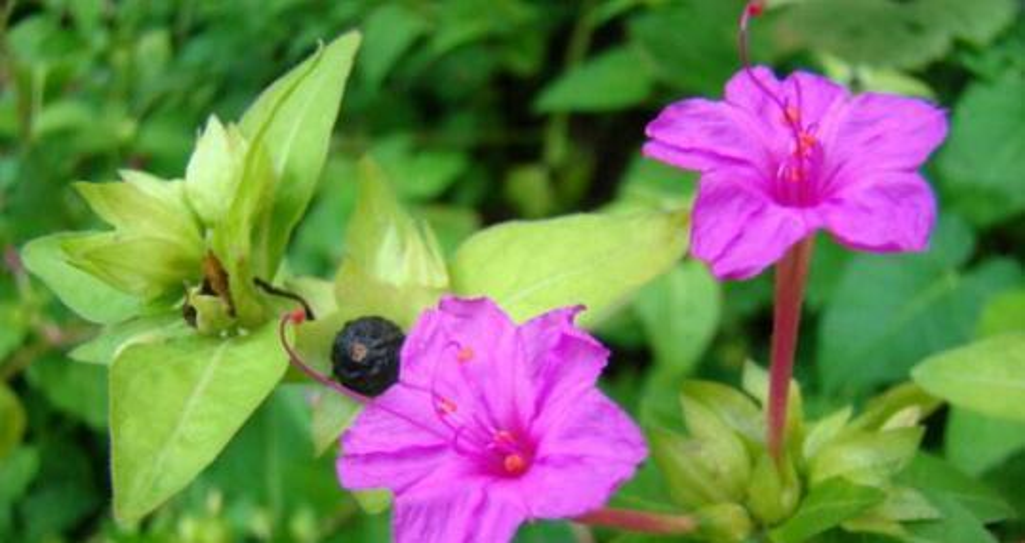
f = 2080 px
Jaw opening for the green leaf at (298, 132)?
0.009 metres
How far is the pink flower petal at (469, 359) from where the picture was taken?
0.188 metres
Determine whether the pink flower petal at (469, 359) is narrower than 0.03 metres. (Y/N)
Y
